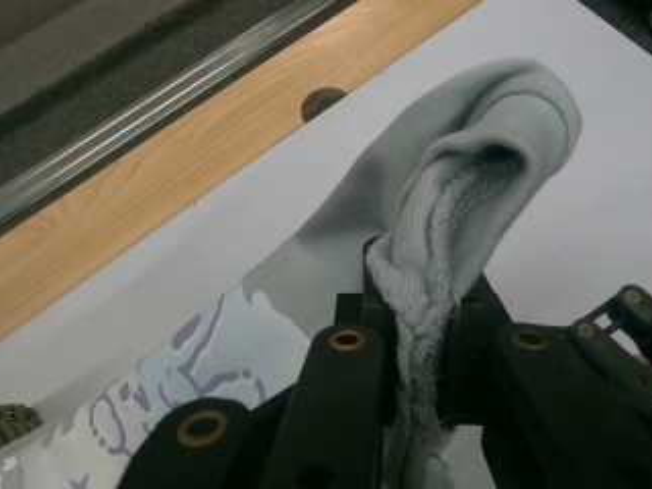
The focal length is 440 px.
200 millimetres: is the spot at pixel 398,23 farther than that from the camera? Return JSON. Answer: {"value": true}
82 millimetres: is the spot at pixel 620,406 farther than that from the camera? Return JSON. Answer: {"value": false}
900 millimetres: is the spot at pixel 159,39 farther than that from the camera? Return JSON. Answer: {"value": true}
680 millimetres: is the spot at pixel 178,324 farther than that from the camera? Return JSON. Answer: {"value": false}
